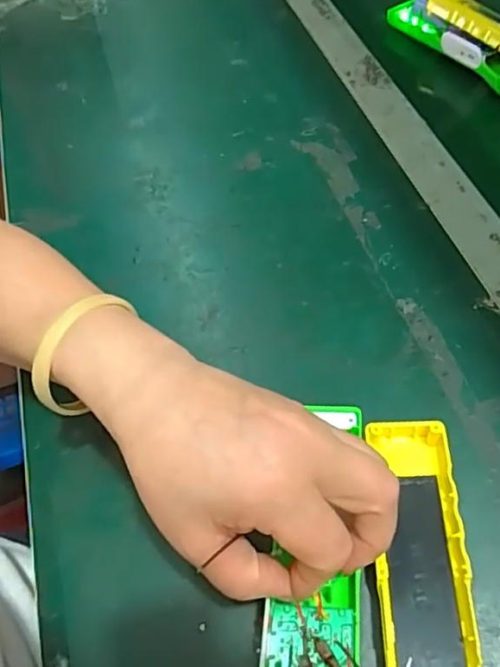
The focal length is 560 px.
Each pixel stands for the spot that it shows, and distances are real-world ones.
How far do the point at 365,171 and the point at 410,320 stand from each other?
140 millimetres

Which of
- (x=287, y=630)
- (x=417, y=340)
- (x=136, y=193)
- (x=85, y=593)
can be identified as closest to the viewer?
(x=287, y=630)

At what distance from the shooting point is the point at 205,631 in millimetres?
279

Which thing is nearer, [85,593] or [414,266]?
[85,593]

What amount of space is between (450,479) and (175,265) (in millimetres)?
229

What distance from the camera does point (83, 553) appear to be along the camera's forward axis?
303 millimetres

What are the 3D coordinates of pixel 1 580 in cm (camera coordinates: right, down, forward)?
(-14.5, 14.4, 35.3)

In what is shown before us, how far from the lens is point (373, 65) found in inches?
19.22

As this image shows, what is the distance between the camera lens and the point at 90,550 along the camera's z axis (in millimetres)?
303

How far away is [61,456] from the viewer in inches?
13.21

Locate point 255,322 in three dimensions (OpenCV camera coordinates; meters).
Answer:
(0.004, -0.007, 0.363)

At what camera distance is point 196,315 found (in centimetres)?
37.2

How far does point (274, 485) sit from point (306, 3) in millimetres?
527

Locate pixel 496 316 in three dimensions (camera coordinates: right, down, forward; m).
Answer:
(0.157, -0.011, 0.343)

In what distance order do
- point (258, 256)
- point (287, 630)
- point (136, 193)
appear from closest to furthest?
point (287, 630) → point (258, 256) → point (136, 193)

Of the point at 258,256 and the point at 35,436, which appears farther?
the point at 258,256

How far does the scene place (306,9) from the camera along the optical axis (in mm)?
552

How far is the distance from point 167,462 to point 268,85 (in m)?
0.39

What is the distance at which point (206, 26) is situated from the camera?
21.57 inches

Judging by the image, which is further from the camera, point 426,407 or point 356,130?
point 356,130

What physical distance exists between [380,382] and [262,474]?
14.4 cm

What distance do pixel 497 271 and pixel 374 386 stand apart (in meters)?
0.12

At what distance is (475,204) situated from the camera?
0.39 metres
